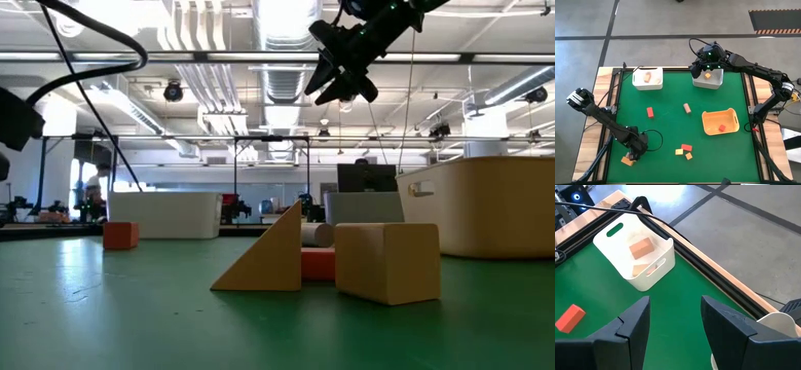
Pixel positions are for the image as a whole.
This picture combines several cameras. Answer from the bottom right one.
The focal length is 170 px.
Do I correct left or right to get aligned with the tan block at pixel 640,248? Left
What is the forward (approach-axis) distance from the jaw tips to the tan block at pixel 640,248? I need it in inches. ~13.7 inches
